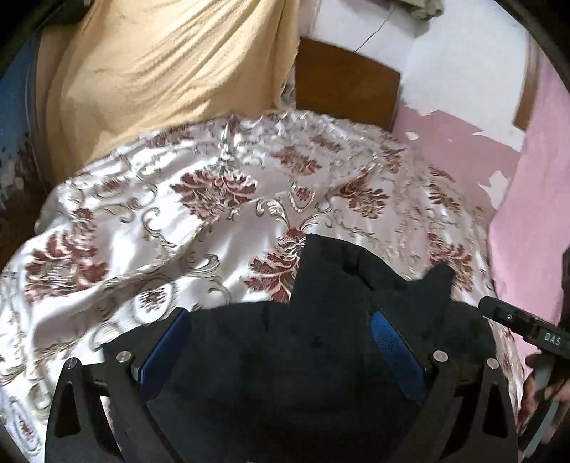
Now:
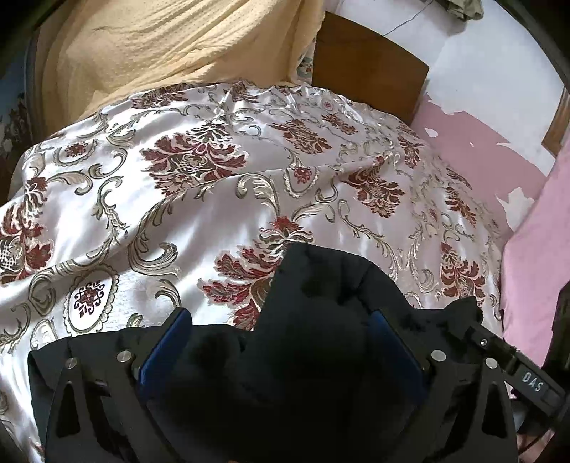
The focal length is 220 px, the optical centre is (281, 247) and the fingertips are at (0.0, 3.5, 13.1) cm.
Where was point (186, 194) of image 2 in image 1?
[221, 216]
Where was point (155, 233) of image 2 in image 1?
[200, 247]
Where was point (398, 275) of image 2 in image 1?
[389, 261]
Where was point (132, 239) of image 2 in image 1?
[183, 253]
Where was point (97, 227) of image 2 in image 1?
[147, 246]
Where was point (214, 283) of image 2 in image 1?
[251, 278]
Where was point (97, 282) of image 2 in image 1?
[157, 287]
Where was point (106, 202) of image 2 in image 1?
[151, 227]
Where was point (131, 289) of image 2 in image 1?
[189, 288]
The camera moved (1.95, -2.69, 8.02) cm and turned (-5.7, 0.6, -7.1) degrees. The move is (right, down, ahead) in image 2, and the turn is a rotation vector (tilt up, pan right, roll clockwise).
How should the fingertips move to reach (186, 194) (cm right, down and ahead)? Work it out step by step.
Same point in image 1: (221, 216)
Lens distortion: too large to triangulate
Depth by eye ≈ 21.5 cm
Right of the camera ≈ -10.2 cm
Down from the camera ≈ -5.7 cm
From the fingertips = (right, down, depth) - fingertips = (-10.2, -5.7, 21.5) - (0.0, 3.5, 13.1) = (-10.2, -9.2, 8.4) cm
If I closed now, would that point be between the fingertips? no
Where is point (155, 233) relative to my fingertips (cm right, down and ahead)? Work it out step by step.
Same point in image 1: (200, 247)
Lens distortion: too large to triangulate
Depth by eye ≈ 19.7 cm
Right of the camera ≈ -12.9 cm
Down from the camera ≈ -1.4 cm
From the fingertips = (right, down, depth) - fingertips = (-12.9, -1.4, 19.7) - (0.0, 3.5, 13.1) = (-12.9, -4.9, 6.6) cm
If I closed now, would that point be between the fingertips? no
